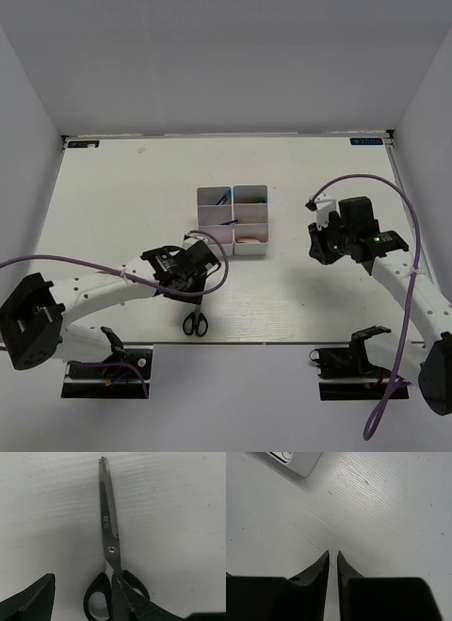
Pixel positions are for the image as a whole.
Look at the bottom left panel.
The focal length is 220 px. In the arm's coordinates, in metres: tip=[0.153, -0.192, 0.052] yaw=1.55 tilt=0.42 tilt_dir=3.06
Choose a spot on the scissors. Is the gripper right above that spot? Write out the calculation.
Scissors: at (108, 545)
Going straight down, the gripper lands at: (82, 552)
Error right in the picture: about 0.022 m
Error up in the picture: about 0.008 m
Picture right, in the arm's axes = (cos(yaw), sin(yaw)) = (cos(1.55), sin(1.55)) = (0.021, 1.000)
Picture up, in the arm's axes = (-sin(yaw), cos(yaw)) = (-1.000, 0.021)
Move = error right * picture right + error up * picture up = 0.022 * (0.021, 1.000) + 0.008 * (-1.000, 0.021) = (-0.008, 0.022) m
Target = tip + move = (0.153, -0.192) + (-0.008, 0.022) = (0.145, -0.170) m
Length of the move = sqrt((-0.008)^2 + 0.022^2) = 0.023 m
Lined up (within 0.02 m)? 0.023 >= 0.02, so no
